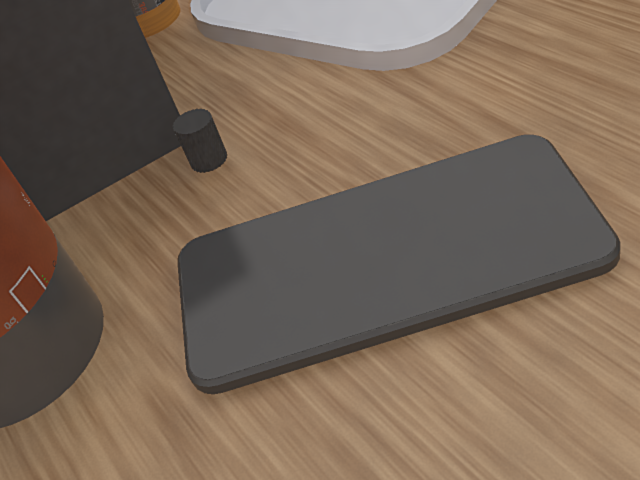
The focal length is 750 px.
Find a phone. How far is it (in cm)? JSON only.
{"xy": [387, 261], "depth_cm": 28.2}
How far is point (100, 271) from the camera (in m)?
0.33
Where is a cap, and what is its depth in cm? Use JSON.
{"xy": [200, 140], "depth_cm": 34.6}
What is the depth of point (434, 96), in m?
0.36
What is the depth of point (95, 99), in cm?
34.2
